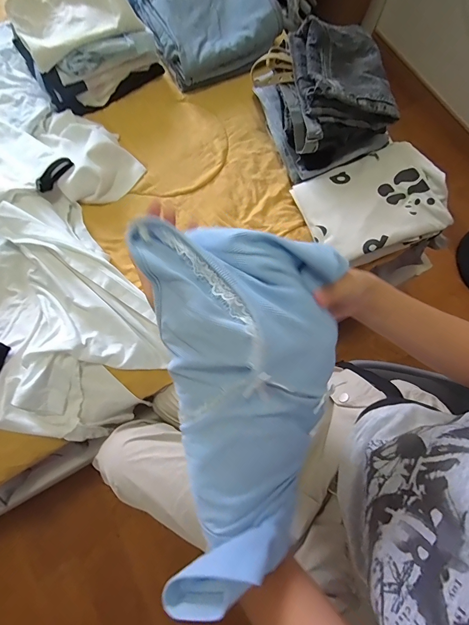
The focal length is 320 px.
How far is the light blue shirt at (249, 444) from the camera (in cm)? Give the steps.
Edge pixels: (239, 229), (192, 621)
Actual span ≈ 33.8 cm
Span in the image = √((239 − 192)² + (621 − 229)²) = 395 px
Depth = focal length × actual span ÷ span in the image = 320 × 33.8 ÷ 395 = 27.4 cm
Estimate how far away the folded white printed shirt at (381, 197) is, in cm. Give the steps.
Edge pixels: (311, 234), (444, 175)
Actual span ≈ 29.6 cm
Span in the image = √((444 − 311)² + (234 − 175)²) = 145 px
Depth = focal length × actual span ÷ span in the image = 320 × 29.6 ÷ 145 = 65.3 cm
